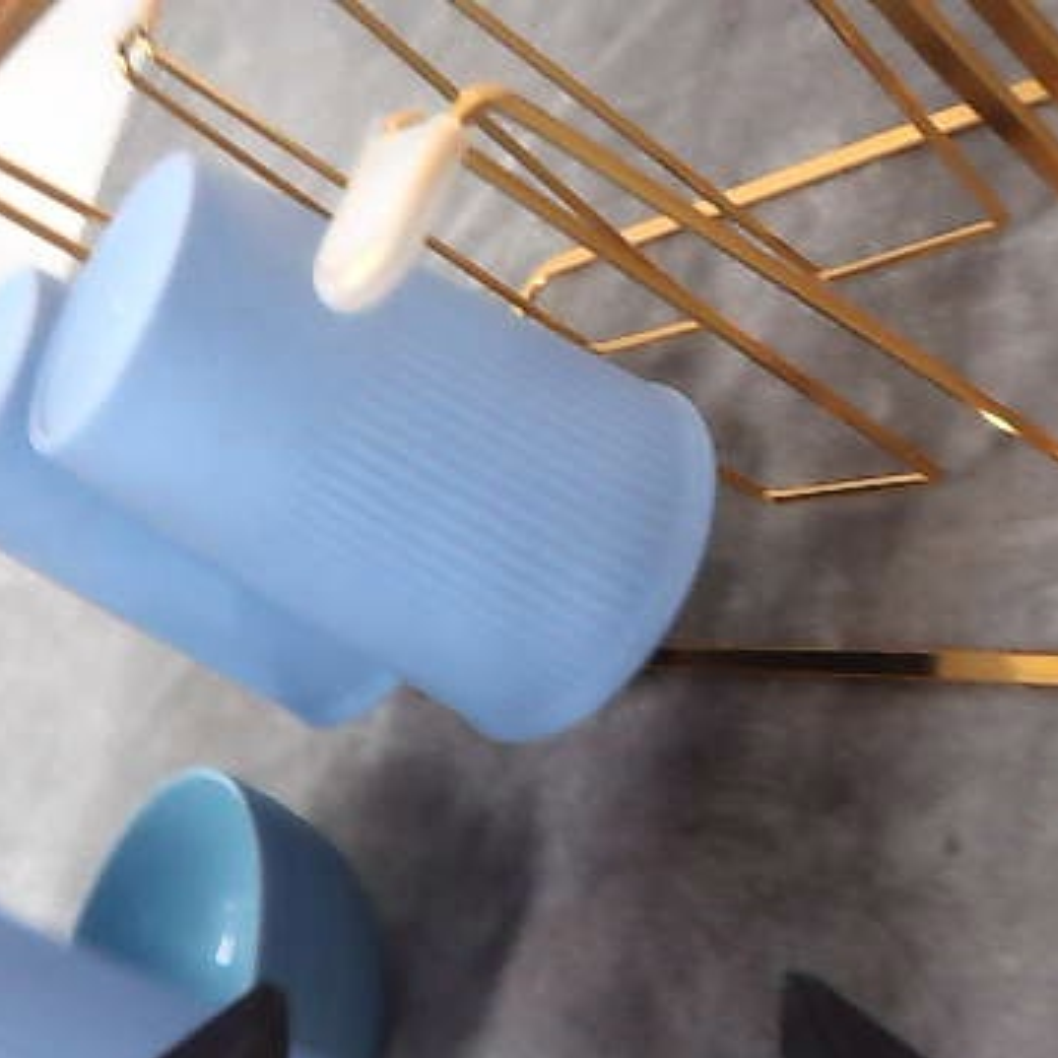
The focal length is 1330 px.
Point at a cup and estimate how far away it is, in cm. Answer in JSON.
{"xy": [421, 471], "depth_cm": 22.6}
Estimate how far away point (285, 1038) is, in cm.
12.2
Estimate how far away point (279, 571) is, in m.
0.24
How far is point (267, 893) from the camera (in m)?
0.31
